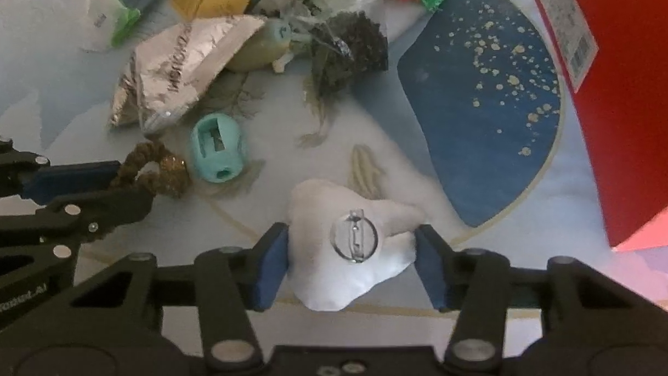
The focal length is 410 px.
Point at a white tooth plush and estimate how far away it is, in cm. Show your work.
Position in the image: (347, 246)
Endpoints: (330, 310), (360, 196)
Size in pixels = sqrt((360 - 330)^2 + (310 - 196)^2) = 118 px
Real size: about 4.2 cm
Distance from the camera = focal length * real size / size in pixels = 410 * 4.2 / 118 = 14.6 cm
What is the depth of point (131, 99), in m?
0.22
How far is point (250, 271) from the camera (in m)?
0.10
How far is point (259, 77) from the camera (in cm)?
25.1
